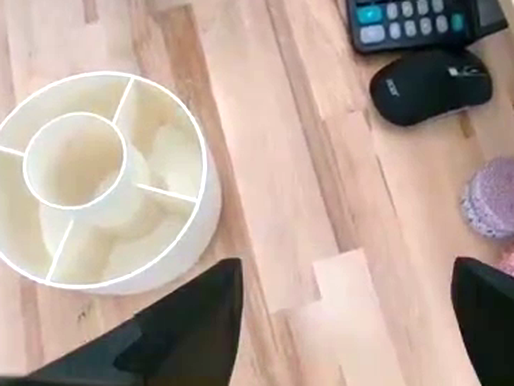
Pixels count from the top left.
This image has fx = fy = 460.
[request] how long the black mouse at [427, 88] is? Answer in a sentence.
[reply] The longest visible dimension of the black mouse at [427, 88] is 113 mm.
